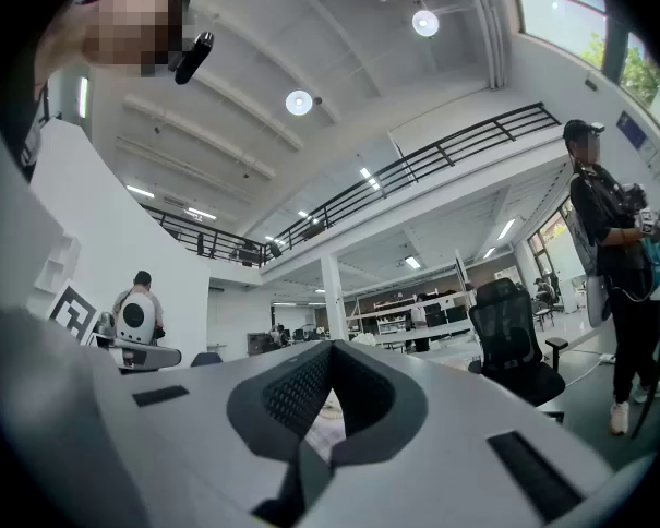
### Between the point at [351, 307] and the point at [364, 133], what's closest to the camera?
The point at [364, 133]

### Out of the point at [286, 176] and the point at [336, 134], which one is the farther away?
The point at [286, 176]

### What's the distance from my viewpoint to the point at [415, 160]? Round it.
2.8 m

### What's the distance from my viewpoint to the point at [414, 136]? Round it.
2.9 m

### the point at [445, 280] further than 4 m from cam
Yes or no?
Yes

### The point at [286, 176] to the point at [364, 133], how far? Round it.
3.0 m

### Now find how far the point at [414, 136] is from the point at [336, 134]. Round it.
2.3 m

